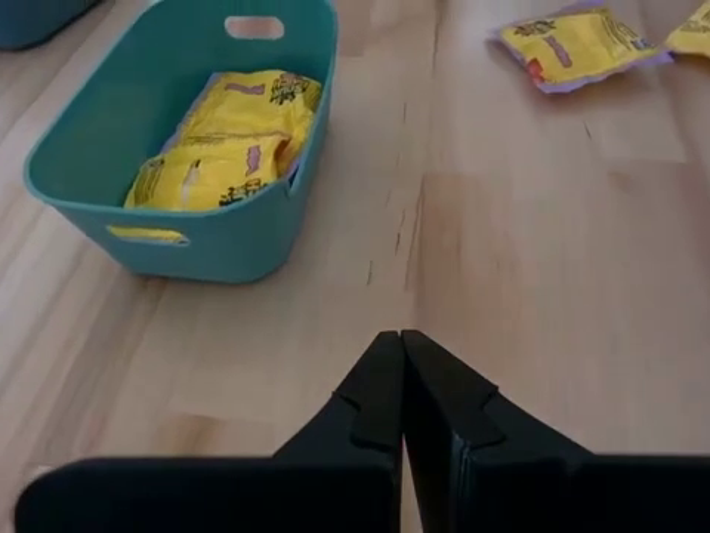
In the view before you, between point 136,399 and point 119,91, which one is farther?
point 119,91

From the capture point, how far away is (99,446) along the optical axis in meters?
0.178

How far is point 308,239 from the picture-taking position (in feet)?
0.755

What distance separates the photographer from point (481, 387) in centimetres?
7.6

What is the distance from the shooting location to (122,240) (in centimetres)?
18.5

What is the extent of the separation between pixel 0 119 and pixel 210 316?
21.8cm

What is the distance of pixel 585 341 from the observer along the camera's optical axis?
0.193m

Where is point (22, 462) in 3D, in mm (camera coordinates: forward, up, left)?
(176, -74, 125)

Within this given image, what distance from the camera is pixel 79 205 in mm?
168

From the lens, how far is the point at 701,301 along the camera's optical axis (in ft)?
0.656

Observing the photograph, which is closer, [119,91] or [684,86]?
[119,91]

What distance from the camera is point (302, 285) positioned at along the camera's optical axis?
0.215 meters

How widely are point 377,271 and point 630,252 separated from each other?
114 mm

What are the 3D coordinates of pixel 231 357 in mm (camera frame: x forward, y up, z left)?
(196, -37, 51)

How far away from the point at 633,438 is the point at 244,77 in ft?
0.830

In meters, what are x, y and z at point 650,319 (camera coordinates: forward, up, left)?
(0.197, -0.022, -0.121)

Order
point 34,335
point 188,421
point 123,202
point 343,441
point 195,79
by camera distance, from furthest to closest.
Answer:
point 195,79, point 123,202, point 34,335, point 188,421, point 343,441

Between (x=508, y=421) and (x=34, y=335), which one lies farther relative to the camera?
(x=34, y=335)

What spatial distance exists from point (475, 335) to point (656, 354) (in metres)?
0.070

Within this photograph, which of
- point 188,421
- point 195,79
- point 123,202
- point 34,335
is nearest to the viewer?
point 188,421

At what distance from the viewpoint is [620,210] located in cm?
23.0

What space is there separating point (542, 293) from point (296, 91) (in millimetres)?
162

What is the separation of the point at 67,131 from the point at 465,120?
20.0 centimetres
